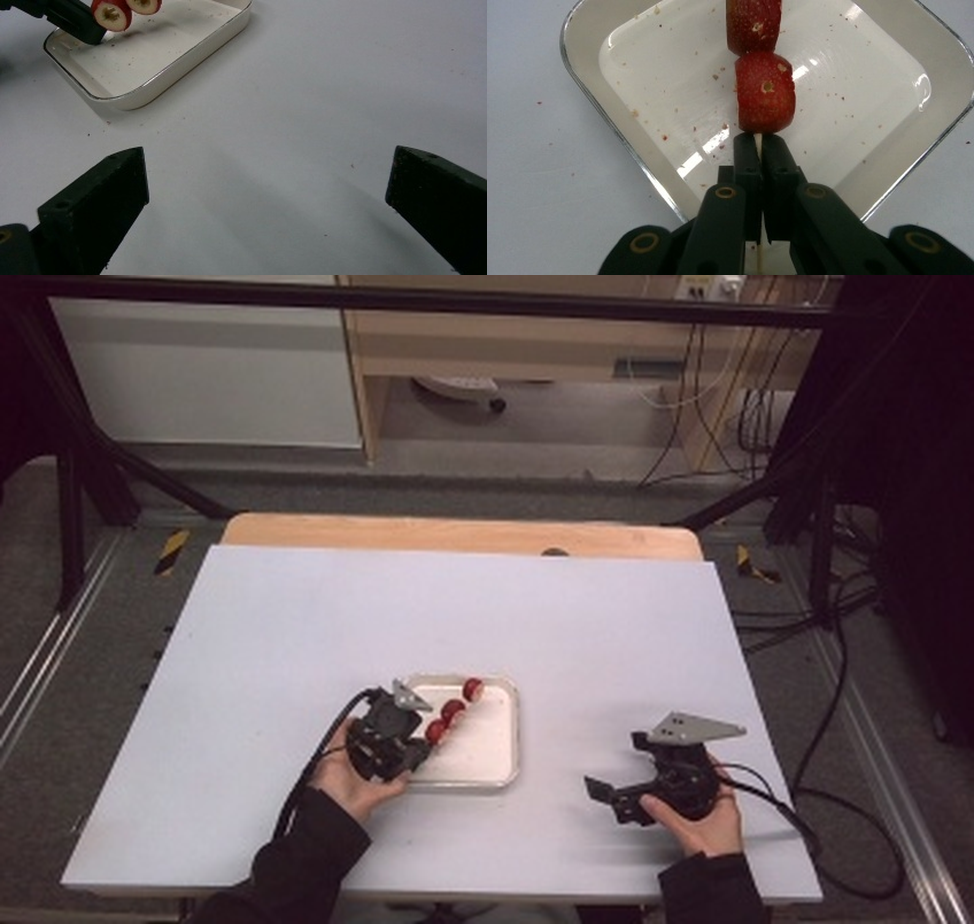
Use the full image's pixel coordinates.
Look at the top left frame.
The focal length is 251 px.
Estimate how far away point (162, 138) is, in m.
0.155
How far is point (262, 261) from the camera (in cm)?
10.5
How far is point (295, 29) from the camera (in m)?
0.193
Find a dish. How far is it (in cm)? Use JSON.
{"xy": [190, 52], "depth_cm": 16.9}
